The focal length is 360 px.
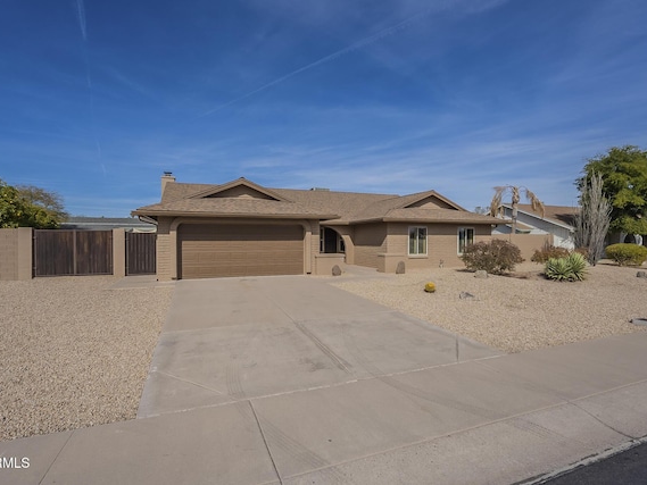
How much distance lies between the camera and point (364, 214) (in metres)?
21.7

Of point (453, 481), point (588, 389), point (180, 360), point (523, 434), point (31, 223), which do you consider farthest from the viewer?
point (31, 223)

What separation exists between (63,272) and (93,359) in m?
12.6

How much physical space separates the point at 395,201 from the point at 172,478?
20.4m

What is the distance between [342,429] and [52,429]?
2.88m

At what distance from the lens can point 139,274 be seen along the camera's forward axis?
16632mm

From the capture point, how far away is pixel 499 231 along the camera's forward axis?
108 feet

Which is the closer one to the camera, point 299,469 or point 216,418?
point 299,469

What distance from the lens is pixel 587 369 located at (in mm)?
5273

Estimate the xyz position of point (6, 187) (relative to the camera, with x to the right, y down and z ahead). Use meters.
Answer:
(-16.03, -2.75, 17.62)

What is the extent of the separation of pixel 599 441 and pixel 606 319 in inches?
242

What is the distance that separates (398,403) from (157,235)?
42.1 ft

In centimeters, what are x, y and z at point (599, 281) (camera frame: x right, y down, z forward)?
(1041, 146, 1394)

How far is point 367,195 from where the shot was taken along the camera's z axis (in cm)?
2760

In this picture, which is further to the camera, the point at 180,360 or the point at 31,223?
the point at 31,223

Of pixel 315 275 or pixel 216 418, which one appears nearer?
pixel 216 418

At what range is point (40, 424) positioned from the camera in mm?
3570

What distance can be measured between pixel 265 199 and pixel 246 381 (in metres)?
13.4

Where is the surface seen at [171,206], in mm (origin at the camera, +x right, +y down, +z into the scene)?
(-6209, -1476, 14412)

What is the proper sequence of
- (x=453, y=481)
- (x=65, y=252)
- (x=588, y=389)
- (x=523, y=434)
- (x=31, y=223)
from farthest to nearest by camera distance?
1. (x=31, y=223)
2. (x=65, y=252)
3. (x=588, y=389)
4. (x=523, y=434)
5. (x=453, y=481)

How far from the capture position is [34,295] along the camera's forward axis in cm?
1085

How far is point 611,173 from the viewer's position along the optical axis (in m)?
27.4

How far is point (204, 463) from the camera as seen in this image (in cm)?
298
